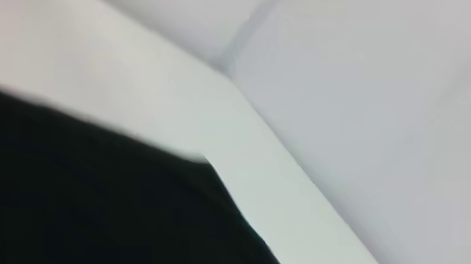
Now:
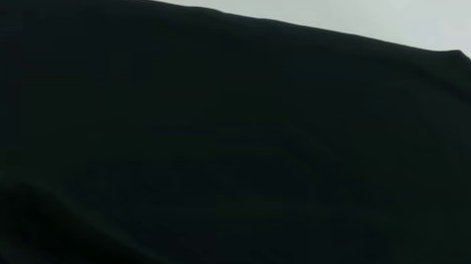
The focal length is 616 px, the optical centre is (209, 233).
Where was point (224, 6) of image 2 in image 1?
[3, 84]
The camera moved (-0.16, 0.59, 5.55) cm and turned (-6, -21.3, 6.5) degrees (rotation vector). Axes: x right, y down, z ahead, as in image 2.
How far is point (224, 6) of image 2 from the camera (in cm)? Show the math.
In image 1: (3, 84)
Lens distortion: small
Without the rotation = (3, 84) rotated by (6, 21.3, -6.5) degrees = (218, 35)
Disparity in y = 35 - 6 = 29 px
Pixels from centre = 35 - 233 = -198 px
Depth = (focal length * move down - pixels from centre * move ahead) / disparity = (616 * 0.59 - (-198) * 5.55) / 29 = (363.44 - (-1098.9)) / 29 = 1462.34 / 29 = 50.4 cm
